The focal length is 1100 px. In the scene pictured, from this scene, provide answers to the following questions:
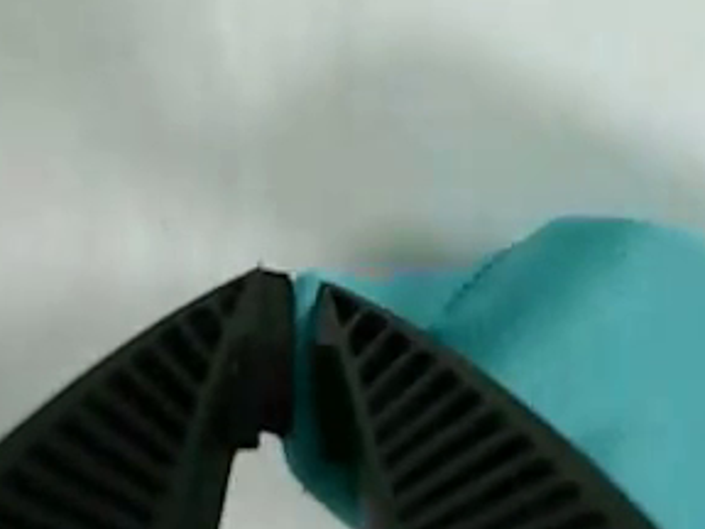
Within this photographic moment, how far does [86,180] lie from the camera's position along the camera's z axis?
16.2cm

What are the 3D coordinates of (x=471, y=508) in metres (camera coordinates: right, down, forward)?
(0.010, 0.020, 0.096)

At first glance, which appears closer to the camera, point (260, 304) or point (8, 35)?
point (260, 304)

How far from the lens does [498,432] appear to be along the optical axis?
105 millimetres

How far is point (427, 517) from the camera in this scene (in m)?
0.095

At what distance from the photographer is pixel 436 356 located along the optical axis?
115 mm

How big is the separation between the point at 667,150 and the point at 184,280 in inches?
2.88

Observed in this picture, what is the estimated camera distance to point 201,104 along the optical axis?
0.517 ft

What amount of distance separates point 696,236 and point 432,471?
6.5 centimetres

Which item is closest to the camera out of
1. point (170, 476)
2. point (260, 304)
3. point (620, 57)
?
point (170, 476)

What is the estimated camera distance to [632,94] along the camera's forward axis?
155mm

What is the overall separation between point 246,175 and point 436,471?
0.238ft

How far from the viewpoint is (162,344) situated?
11.7cm

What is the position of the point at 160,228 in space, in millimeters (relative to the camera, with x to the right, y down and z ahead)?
(-28, -5, 164)

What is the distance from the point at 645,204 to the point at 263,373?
0.224 feet

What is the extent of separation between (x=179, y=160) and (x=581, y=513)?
0.288 ft

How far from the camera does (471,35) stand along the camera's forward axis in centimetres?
15.3

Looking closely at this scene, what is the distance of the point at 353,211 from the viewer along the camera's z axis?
0.162m

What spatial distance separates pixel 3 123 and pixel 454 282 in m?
0.069

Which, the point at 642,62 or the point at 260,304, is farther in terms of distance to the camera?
the point at 642,62

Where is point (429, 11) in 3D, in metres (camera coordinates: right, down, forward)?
(0.011, -0.035, 0.152)

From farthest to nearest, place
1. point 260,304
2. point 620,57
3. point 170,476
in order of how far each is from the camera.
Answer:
point 620,57 → point 260,304 → point 170,476

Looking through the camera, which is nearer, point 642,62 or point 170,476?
point 170,476
